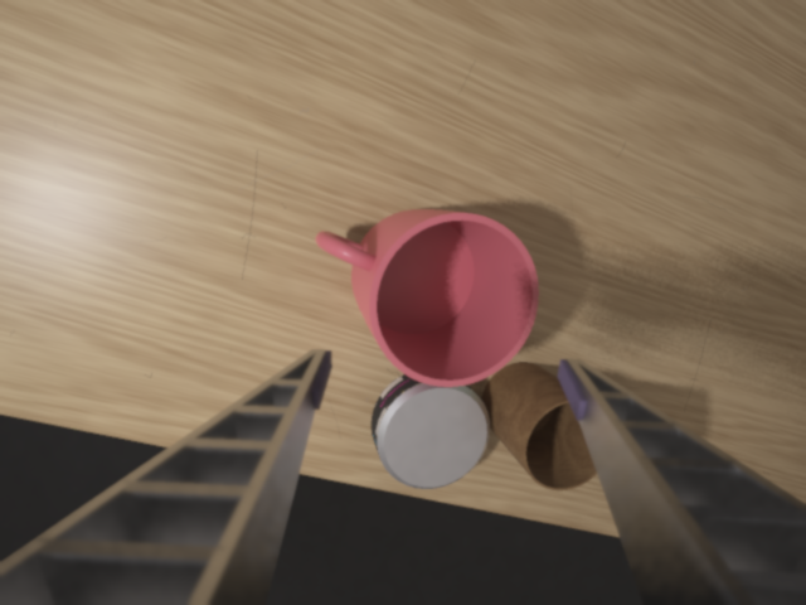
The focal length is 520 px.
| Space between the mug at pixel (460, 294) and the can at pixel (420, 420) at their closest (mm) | 21 |
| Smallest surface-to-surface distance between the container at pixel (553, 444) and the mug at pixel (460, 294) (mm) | 54 |
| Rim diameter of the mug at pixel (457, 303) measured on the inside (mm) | 92 |
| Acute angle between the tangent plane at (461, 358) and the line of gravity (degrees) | 1 |
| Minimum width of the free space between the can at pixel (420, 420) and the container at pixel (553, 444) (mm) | 5 |
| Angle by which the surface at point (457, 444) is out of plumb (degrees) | 90 |
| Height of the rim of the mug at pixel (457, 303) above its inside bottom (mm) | 90 |
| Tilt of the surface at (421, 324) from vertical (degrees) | 90 |
